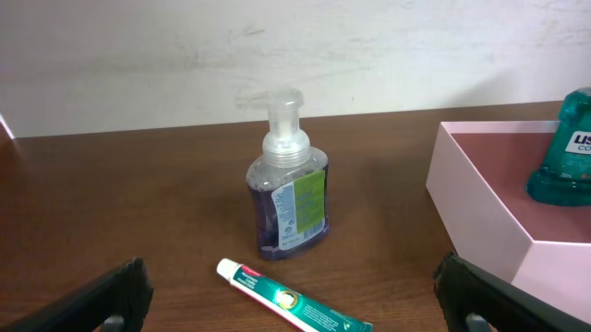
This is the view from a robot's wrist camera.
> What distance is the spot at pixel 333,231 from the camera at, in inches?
13.3 in.
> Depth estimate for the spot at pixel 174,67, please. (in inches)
21.7 in.
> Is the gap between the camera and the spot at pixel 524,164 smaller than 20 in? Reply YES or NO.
YES.
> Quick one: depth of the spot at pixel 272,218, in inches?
10.7 in.
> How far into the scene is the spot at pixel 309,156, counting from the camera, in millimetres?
264 mm.
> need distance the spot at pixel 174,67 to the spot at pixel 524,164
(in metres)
0.564 m.
